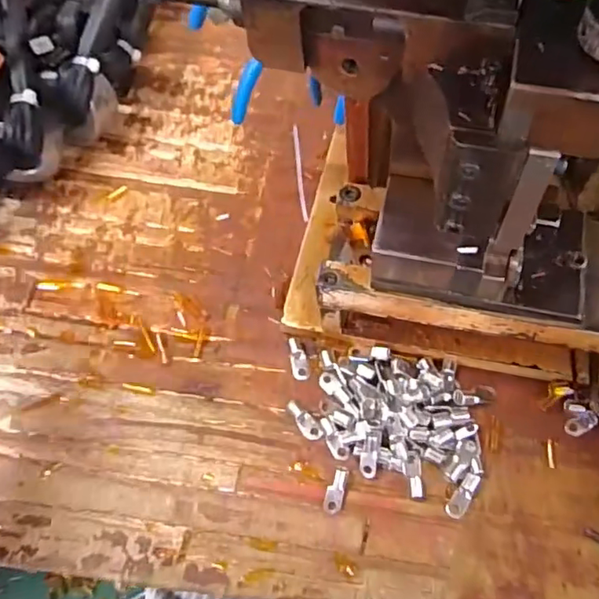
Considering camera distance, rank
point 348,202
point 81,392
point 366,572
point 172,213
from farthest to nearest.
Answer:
1. point 172,213
2. point 81,392
3. point 348,202
4. point 366,572

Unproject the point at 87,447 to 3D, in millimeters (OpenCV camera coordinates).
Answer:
(-150, 106, 414)

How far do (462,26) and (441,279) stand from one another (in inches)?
5.68

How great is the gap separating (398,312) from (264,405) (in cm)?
12.5

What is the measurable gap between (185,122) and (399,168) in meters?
0.284

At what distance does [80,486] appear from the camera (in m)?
0.399

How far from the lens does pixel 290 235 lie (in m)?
0.483

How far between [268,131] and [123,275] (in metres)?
0.188

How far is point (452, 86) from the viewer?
24.2 cm

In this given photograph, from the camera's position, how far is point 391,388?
0.397 m

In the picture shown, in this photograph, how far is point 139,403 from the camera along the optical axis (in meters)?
0.426

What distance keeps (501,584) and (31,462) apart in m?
0.332

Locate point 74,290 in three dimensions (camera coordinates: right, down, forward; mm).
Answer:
(-177, -5, 476)

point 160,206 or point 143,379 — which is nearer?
point 143,379

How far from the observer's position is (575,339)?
34.1 cm

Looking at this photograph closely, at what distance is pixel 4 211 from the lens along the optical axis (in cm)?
52.2

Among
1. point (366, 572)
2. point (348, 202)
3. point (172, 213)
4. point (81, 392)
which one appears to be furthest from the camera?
point (172, 213)

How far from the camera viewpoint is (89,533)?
38.2 centimetres

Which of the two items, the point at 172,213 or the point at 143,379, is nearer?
the point at 143,379

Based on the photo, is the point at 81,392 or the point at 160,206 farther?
the point at 160,206

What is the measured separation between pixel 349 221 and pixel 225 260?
0.129 meters

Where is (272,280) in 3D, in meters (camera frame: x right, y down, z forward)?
(-0.020, -0.015, 0.465)

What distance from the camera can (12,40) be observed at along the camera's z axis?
1.623ft
